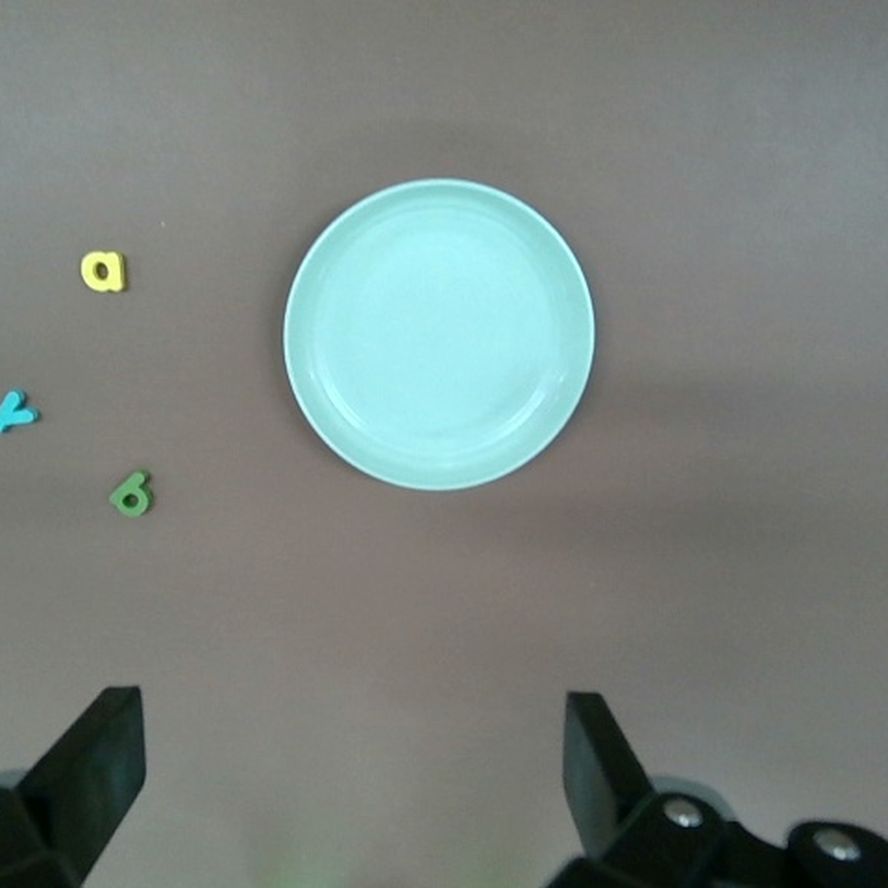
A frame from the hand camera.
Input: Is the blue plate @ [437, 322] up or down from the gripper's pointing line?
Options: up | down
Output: up
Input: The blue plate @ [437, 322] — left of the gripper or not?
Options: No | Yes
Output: No
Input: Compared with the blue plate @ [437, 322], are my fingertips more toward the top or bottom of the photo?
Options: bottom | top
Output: bottom
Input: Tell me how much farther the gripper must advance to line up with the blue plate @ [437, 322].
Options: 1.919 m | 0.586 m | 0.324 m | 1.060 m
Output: 0.324 m
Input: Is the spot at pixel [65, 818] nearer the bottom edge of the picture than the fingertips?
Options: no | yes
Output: yes
